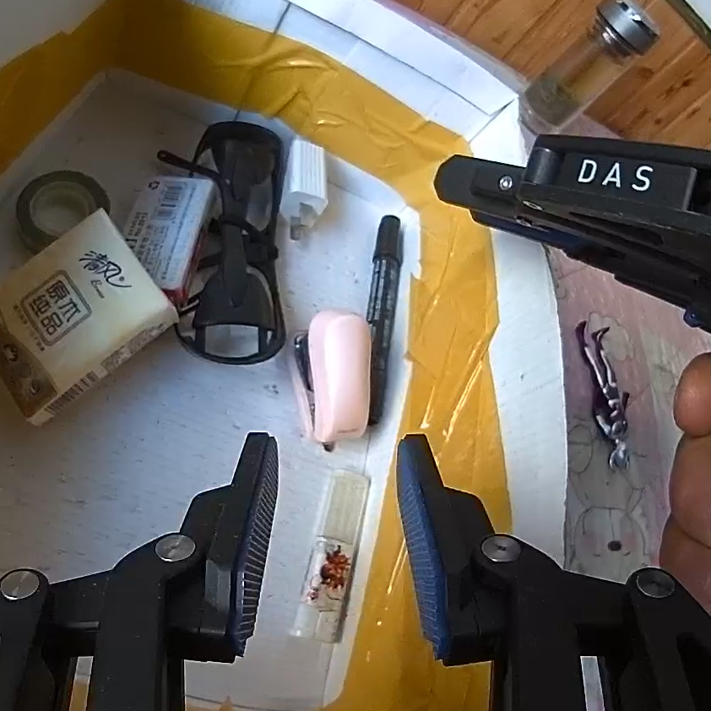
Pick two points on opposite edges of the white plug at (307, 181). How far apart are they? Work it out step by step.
Real size ≈ 5.5 cm
Edges: (297, 238), (314, 145)
Size in pixels = sqrt((314 - 297)^2 + (238 - 145)^2) = 95 px
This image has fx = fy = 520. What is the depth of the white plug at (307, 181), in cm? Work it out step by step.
Distance from the camera = focal length * real size / size in pixels = 520 * 5.5 / 95 = 30.1 cm
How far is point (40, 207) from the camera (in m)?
0.222
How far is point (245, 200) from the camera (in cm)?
25.9
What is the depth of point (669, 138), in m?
0.642
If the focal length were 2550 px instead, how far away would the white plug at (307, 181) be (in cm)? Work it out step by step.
Distance from the camera = focal length * real size / size in pixels = 2550 * 5.5 / 95 = 147.6 cm
